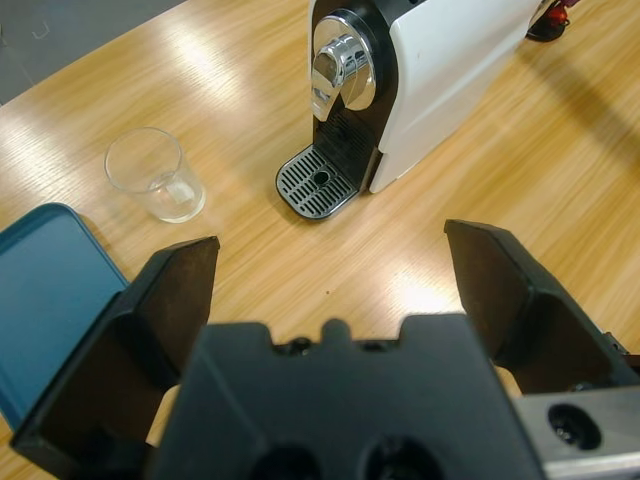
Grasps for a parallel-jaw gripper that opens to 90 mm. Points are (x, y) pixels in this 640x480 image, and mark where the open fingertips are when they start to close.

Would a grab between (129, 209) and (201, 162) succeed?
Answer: Yes

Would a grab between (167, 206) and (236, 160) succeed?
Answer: No

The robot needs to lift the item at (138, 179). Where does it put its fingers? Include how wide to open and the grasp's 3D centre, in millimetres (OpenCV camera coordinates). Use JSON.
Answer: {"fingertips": [[119, 200], [191, 149]], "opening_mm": 90, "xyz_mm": [-179, -89, 310]}

